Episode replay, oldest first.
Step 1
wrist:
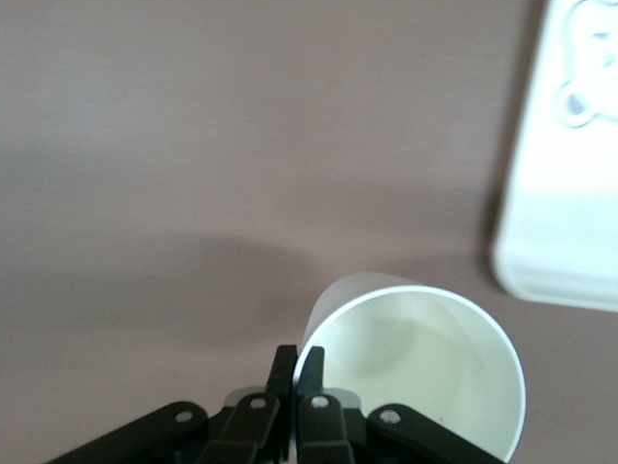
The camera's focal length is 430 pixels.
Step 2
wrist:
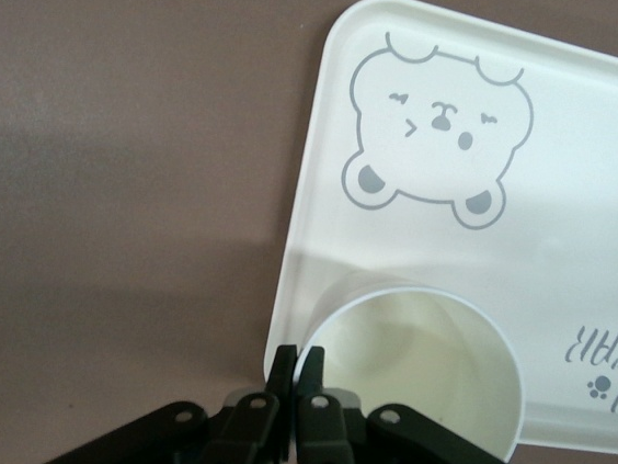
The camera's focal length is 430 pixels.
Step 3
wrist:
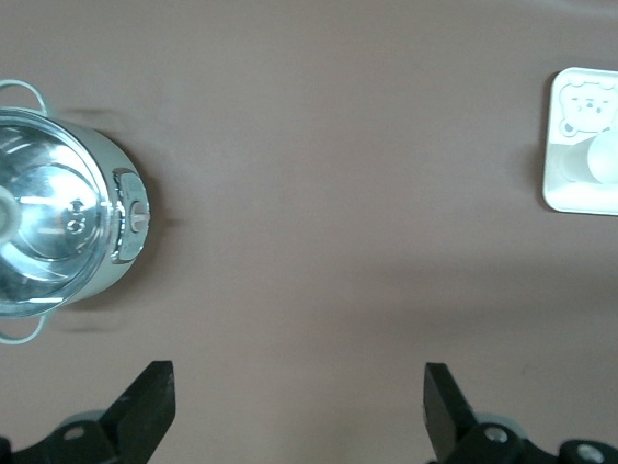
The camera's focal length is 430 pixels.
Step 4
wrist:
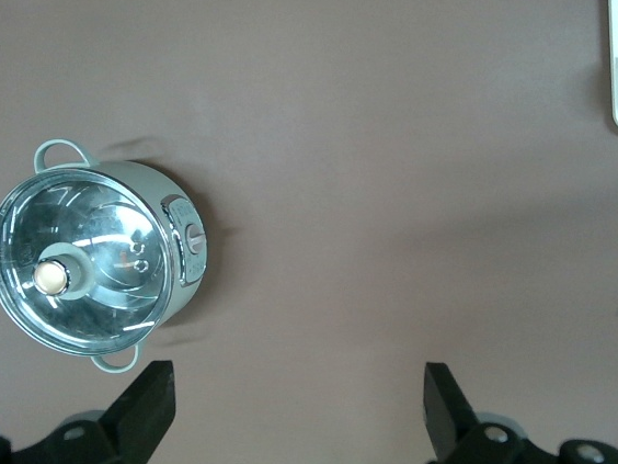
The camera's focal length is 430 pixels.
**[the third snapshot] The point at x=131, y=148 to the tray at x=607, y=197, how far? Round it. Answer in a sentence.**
It comes to 74 centimeters.

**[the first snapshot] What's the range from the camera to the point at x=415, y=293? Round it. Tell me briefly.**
Estimated at 21 centimeters.

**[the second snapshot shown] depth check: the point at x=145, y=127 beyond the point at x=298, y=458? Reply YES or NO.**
YES

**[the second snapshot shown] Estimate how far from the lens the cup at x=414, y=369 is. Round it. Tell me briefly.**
Maybe 21 centimeters.

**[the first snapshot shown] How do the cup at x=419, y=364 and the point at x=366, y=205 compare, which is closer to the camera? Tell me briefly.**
Should be the cup at x=419, y=364.

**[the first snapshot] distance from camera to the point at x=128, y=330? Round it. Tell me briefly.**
Around 28 centimeters.

